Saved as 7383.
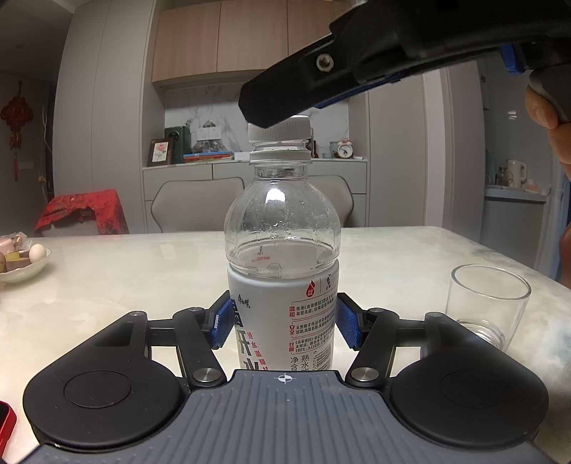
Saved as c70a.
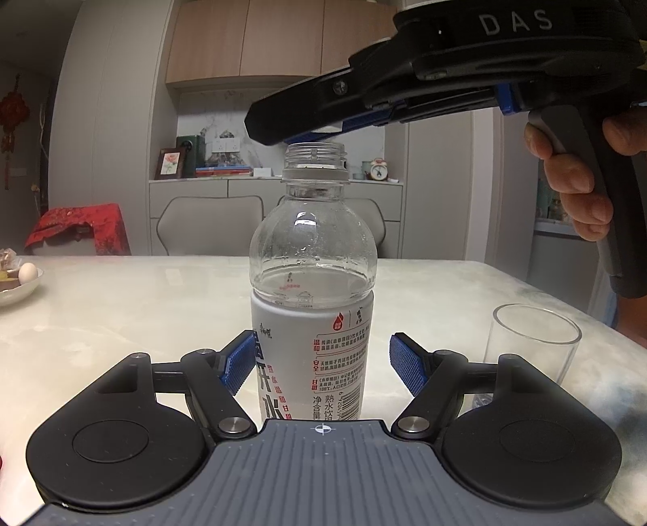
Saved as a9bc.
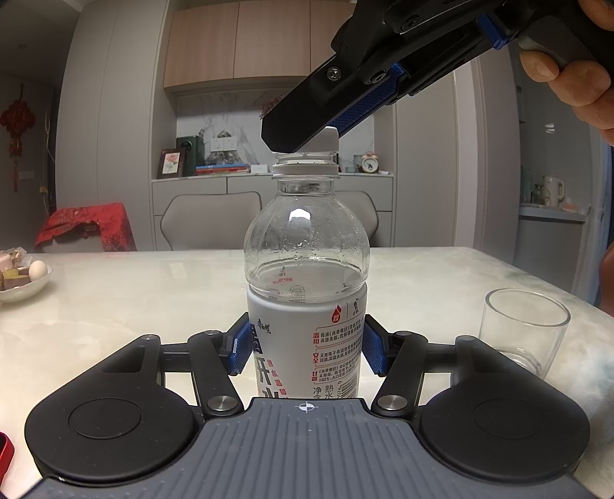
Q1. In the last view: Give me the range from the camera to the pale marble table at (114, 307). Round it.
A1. 14 in

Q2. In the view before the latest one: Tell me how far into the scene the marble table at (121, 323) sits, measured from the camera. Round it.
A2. 12 in

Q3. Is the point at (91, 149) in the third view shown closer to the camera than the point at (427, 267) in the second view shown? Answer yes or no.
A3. no

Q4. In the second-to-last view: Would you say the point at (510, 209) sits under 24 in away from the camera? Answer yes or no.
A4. no

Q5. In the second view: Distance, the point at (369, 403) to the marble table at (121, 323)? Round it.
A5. 12 in

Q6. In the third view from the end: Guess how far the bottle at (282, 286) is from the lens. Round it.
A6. 4 in

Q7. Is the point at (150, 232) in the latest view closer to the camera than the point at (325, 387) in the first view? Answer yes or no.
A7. no

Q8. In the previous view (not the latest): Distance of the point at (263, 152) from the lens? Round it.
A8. 64 in

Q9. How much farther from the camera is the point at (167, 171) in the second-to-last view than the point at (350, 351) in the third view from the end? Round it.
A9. 43 in

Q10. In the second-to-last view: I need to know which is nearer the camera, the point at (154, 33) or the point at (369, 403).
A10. the point at (369, 403)

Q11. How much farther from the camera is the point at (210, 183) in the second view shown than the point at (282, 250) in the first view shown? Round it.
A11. 47 in

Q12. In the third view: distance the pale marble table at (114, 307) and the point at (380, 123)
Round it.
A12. 63 in

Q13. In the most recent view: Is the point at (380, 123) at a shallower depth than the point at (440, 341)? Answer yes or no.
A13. no

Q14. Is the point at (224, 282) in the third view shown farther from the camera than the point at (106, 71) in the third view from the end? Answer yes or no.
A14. no

